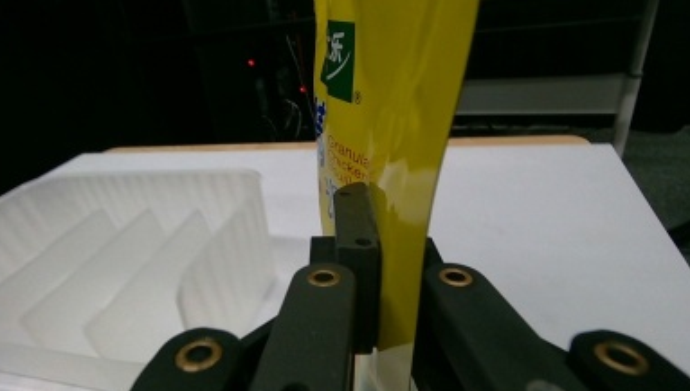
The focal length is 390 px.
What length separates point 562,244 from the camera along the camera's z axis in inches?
12.28

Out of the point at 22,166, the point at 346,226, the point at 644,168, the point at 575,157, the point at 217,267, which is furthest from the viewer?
the point at 644,168

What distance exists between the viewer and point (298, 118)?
1984mm

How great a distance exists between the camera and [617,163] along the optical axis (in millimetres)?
401

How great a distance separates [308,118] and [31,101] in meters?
1.14

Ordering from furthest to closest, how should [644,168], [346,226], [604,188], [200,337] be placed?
1. [644,168]
2. [604,188]
3. [346,226]
4. [200,337]

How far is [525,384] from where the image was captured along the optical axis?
4.9 centimetres

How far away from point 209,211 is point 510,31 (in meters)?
1.59

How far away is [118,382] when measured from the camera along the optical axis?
0.22m

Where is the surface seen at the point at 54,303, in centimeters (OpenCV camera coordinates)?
(-18.6, 6.9, 24.3)

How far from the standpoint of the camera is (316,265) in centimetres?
7.6

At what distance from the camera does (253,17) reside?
1770mm

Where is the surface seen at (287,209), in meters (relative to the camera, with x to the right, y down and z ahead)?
(-0.061, 0.015, 0.410)

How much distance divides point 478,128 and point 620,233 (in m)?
1.77

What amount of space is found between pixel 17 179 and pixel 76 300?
46.66 inches

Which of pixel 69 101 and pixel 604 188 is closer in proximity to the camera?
pixel 604 188

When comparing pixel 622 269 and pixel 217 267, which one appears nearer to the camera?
pixel 217 267

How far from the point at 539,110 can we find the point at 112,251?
66.22 inches

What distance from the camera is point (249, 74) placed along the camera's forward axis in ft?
5.37

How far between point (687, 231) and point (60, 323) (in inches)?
55.43

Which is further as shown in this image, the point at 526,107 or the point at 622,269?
the point at 526,107

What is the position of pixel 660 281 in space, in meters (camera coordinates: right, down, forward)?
(0.212, 0.058, 0.268)

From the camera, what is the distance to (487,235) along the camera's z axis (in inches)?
13.16
